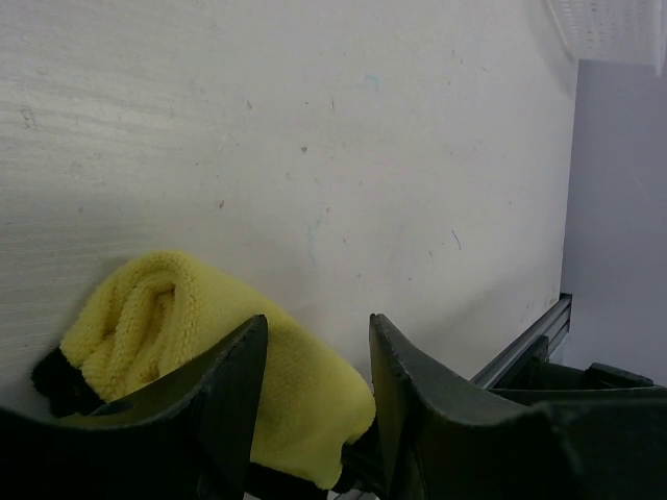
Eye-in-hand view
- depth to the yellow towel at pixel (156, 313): 120 mm.
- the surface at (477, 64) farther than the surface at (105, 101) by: 204 mm.
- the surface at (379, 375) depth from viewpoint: 111 mm.
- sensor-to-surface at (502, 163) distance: 387 mm.
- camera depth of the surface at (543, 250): 554 mm.
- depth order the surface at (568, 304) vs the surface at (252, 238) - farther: The surface at (568, 304).
